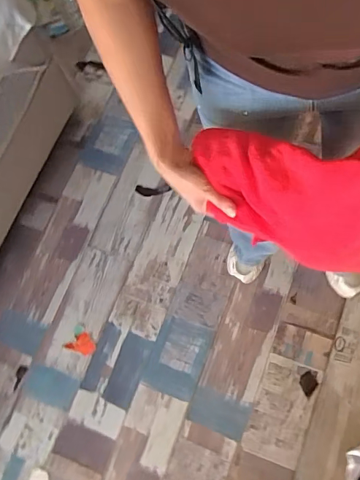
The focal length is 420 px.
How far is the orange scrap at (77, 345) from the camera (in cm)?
129.2
